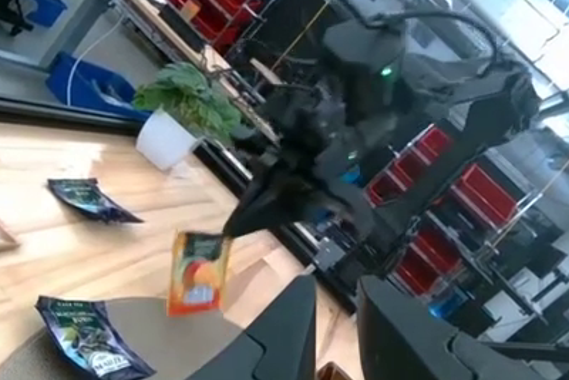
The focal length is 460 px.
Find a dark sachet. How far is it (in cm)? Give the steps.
Location: (78, 192)
Edges: (62, 179), (129, 222)
Span in pixels = sqrt((129 - 62)^2 + (222 - 179)^2) = 80 px
True span: about 7.3 cm
Depth = focal length * true span / span in pixels = 460 * 7.3 / 80 = 42.0 cm
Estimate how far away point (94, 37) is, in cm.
295.1
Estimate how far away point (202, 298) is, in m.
0.422
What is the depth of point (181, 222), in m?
0.553
